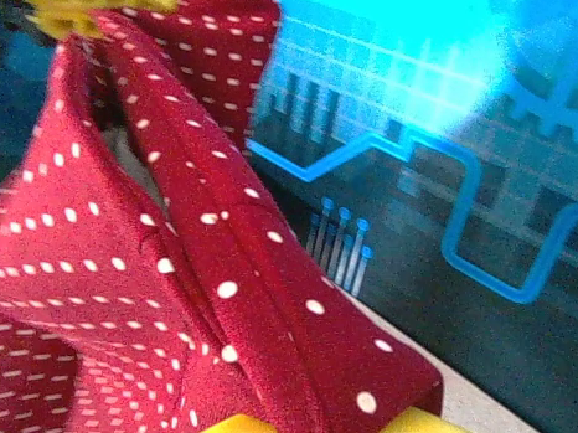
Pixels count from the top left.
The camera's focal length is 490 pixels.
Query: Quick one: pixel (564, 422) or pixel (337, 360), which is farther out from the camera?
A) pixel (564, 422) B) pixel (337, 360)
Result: A) pixel (564, 422)
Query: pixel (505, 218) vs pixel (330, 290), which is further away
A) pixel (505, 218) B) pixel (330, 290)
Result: A) pixel (505, 218)
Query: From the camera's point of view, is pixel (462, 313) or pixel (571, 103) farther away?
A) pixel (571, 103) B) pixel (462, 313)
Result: B) pixel (462, 313)
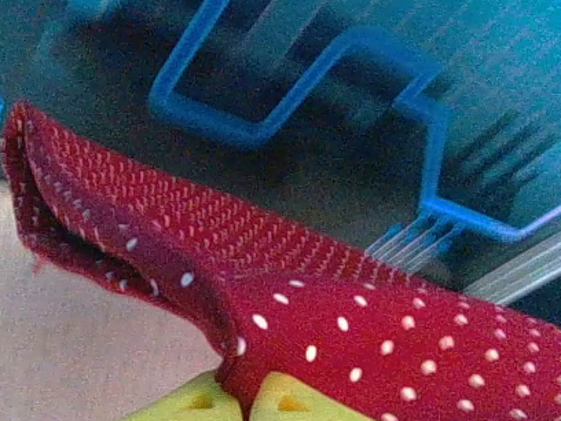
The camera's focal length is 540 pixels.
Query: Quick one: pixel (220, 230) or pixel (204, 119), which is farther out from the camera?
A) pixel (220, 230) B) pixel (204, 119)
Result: B) pixel (204, 119)
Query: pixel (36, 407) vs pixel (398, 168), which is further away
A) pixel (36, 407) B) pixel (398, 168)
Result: B) pixel (398, 168)
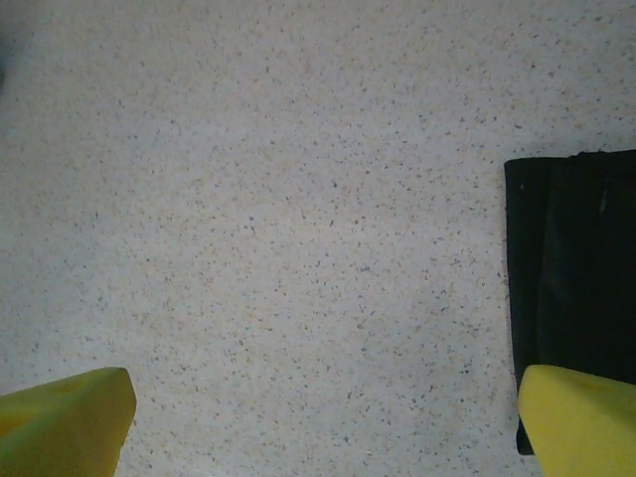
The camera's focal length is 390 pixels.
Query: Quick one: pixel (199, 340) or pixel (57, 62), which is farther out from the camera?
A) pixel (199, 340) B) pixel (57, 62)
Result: B) pixel (57, 62)
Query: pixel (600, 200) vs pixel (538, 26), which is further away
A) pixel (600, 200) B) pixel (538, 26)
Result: B) pixel (538, 26)
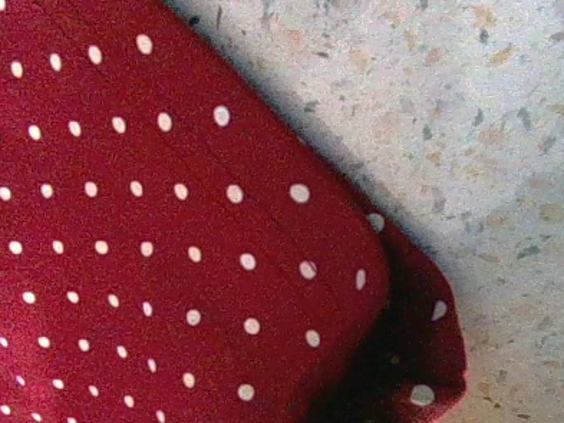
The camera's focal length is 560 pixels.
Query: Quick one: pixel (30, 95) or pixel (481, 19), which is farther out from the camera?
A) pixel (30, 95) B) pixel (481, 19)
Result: A) pixel (30, 95)
